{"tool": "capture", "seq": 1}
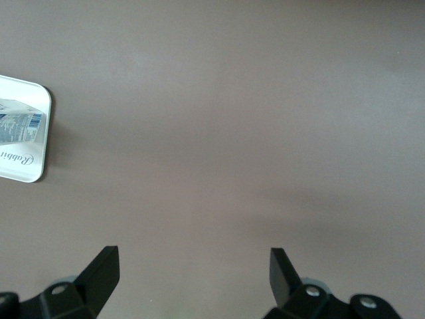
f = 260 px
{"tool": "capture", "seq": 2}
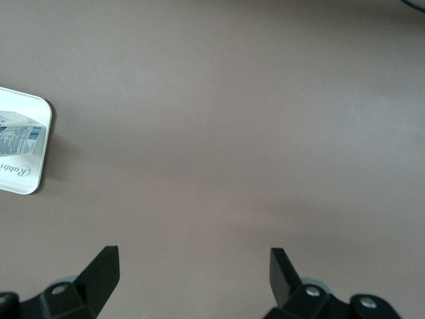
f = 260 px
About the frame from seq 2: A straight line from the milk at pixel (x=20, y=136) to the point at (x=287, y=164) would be 22.0 inches long.
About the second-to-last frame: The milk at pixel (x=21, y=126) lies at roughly 20.1 inches from the camera.
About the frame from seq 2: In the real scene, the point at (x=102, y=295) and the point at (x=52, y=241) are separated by 22.9 inches, point to point.
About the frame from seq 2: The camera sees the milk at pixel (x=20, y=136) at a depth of 20.1 inches.
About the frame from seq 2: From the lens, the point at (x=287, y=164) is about 22.5 inches away.
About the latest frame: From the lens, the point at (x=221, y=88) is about 21.7 inches away.
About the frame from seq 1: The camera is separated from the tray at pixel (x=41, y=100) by 21.4 inches.
